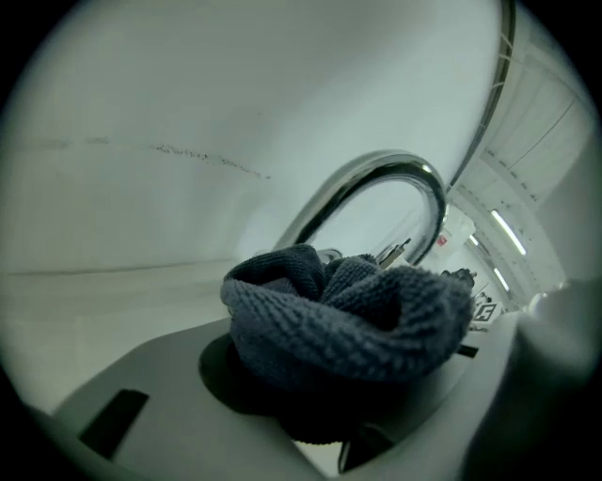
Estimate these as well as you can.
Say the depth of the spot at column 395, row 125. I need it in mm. 168 millimetres
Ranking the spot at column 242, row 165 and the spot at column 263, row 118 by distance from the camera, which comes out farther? the spot at column 242, row 165
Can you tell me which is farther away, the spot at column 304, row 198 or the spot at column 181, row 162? the spot at column 304, row 198
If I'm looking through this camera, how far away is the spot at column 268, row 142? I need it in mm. 110 millimetres
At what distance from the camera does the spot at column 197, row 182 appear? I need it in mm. 100 millimetres
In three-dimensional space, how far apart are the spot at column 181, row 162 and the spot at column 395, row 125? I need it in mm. 288 millimetres
